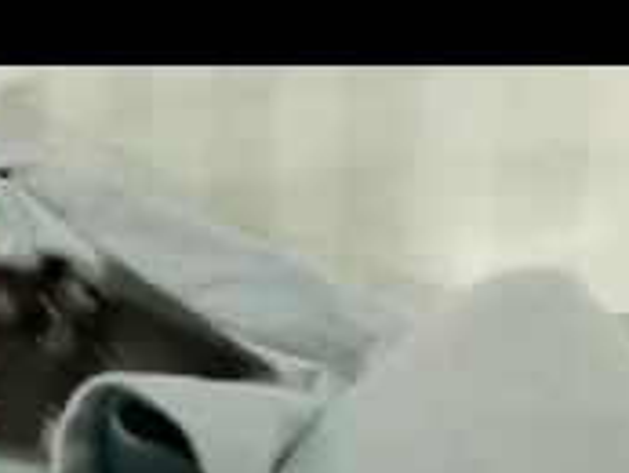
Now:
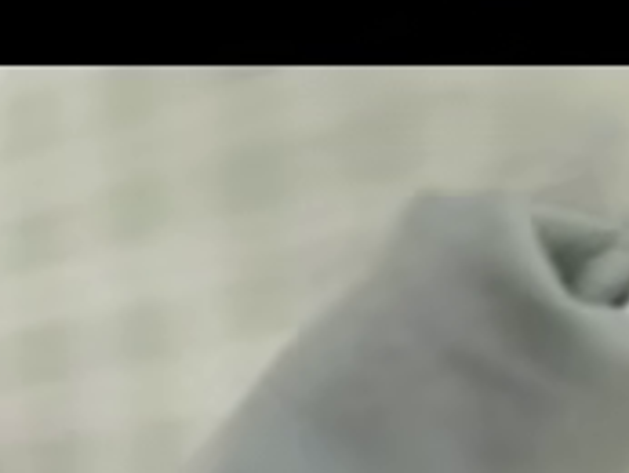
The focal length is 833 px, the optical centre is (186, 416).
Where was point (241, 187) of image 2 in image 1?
out of view
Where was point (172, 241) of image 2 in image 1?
out of view
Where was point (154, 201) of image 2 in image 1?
out of view
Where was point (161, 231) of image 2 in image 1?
out of view
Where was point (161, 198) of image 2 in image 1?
out of view
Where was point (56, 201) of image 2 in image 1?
out of view
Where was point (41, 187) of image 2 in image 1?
out of view
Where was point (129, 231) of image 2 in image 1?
out of view
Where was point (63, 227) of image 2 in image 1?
out of view
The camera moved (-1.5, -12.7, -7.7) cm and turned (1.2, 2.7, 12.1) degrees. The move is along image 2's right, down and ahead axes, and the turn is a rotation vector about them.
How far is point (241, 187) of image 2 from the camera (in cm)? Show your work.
Match in image 1: out of view, so can't triangulate
Depth by eye ≈ 50.3 cm
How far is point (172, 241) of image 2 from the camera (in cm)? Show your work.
Match in image 1: out of view, so can't triangulate
Depth by eye ≈ 52.7 cm
